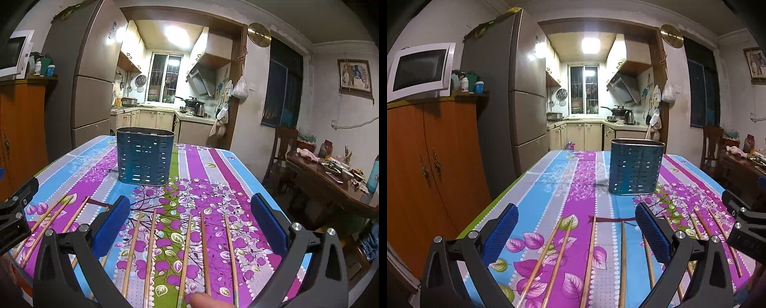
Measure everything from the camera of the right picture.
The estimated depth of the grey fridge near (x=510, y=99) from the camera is 78.8 cm.
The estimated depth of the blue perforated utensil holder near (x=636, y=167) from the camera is 35.2 cm.
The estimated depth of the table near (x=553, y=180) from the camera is 48.0 cm.
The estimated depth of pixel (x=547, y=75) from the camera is 217.5 cm.
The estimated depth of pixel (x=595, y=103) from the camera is 347.7 cm.
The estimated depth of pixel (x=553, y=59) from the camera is 232.2 cm.
